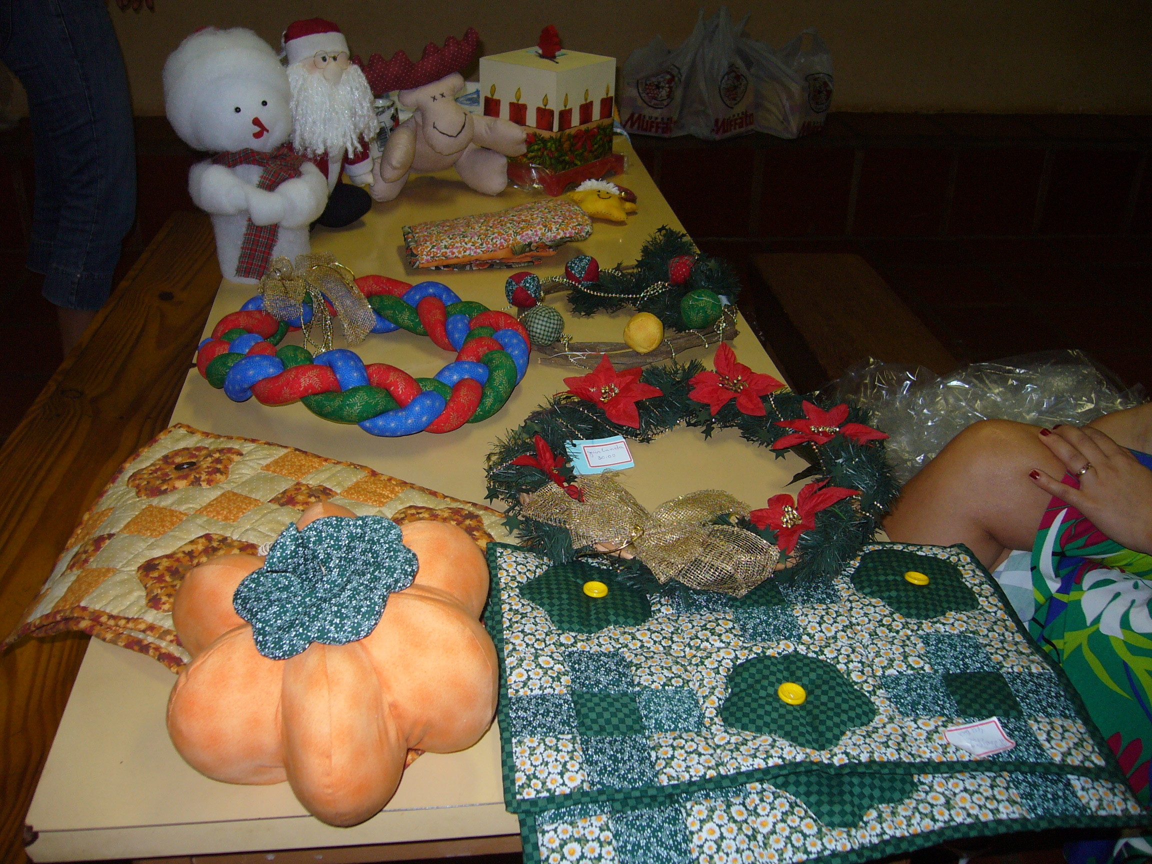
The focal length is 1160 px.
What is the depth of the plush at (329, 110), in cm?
196.8
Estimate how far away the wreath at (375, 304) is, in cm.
142.9
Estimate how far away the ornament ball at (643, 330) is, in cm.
150.7
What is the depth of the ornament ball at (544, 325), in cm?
151.5
